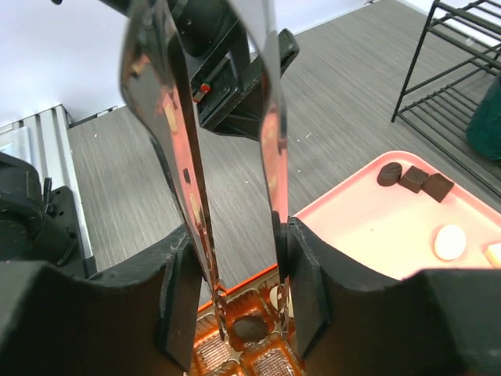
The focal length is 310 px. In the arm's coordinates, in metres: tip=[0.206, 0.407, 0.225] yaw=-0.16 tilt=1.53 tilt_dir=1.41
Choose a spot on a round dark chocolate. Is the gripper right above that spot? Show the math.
Round dark chocolate: pixel (250, 327)
Where the gripper would land: (272, 325)
Offset right in the image ≈ -0.021 m
Offset up in the image ≈ 0.000 m
Image right, in the arm's axes = (cos(yaw), sin(yaw)) = (cos(-0.16), sin(-0.16)) = (0.987, -0.159)
Image up, in the arm's axes = (-sin(yaw), cos(yaw)) = (0.159, 0.987)
Move = offset right × image right + offset up × image up = -0.021 × (0.987, -0.159) + 0.000 × (0.159, 0.987) = (-0.021, 0.003) m
Target = tip + move = (0.206, 0.407) + (-0.021, 0.003) = (0.185, 0.410) m
Distance to move = √((-0.021)² + 0.003²) = 0.021 m
Lined up (within 0.02 m)? 0.021 ≥ 0.02, so no
